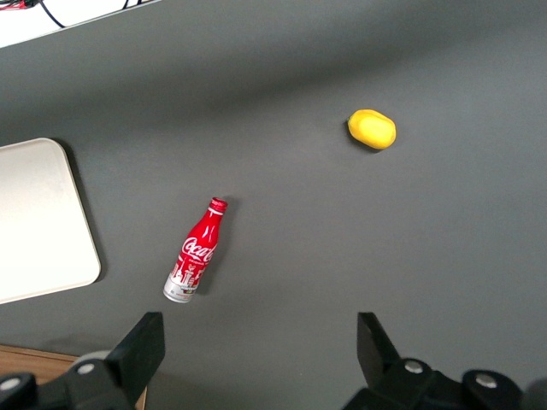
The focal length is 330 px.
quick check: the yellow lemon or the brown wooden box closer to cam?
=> yellow lemon
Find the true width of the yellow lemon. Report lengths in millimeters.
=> 53
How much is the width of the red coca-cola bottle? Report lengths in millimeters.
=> 53
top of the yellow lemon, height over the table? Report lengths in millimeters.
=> 41
